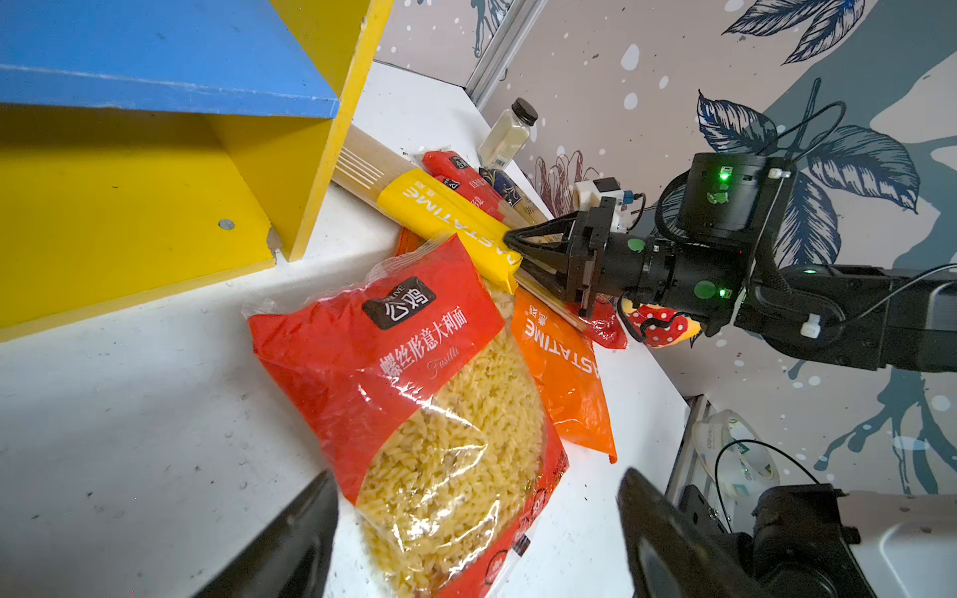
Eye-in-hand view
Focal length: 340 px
Measured against the claw, the red pack near (397, 364) lies left.
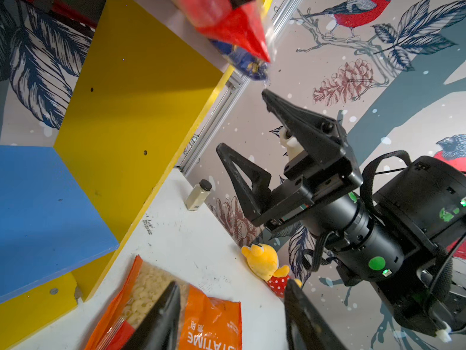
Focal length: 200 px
Measured against the claw, the blue board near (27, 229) lies left.
